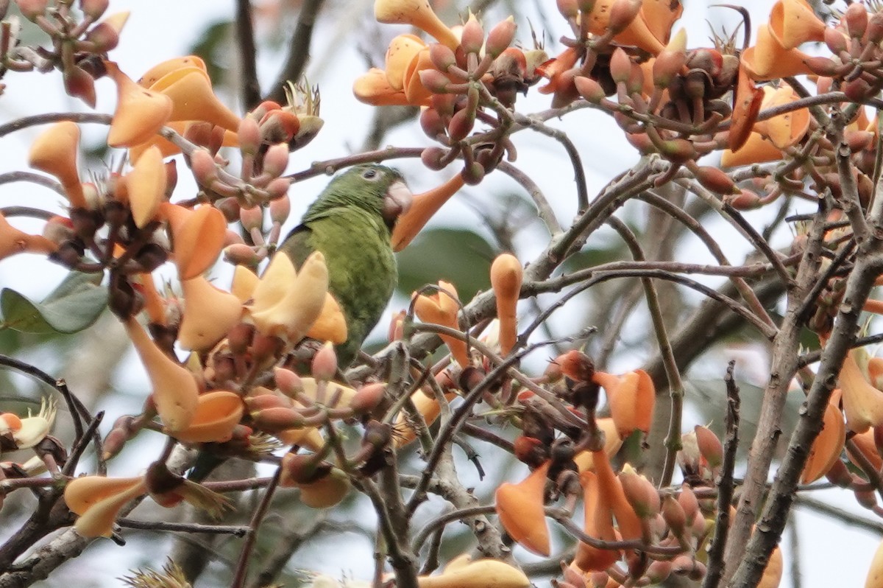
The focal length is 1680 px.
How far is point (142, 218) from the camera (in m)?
0.618
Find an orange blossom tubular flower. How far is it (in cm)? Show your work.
Location: (166, 381)
Edge pixels: (132, 317), (189, 424)
Span in pixels = sqrt((189 - 132)**2 + (424 - 317)**2) = 121 px
Actual span ~ 4.5 cm
Depth = focal length * actual span / span in pixels = 1680 * 4.5 / 121 = 62.5 cm
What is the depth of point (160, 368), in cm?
62.3
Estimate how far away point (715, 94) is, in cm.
69.8
